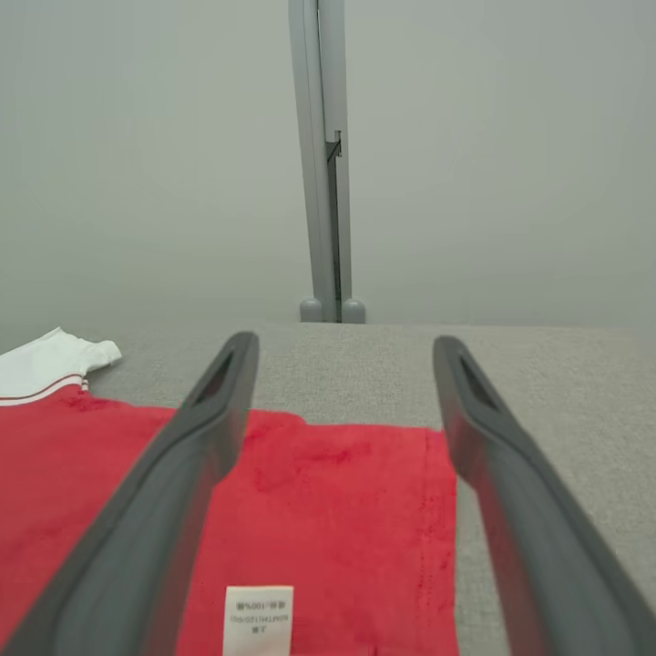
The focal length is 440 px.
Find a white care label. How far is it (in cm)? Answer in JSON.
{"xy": [258, 607], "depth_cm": 16.3}
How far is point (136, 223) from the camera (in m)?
0.694
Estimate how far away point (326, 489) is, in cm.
24.4
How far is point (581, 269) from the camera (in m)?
0.648
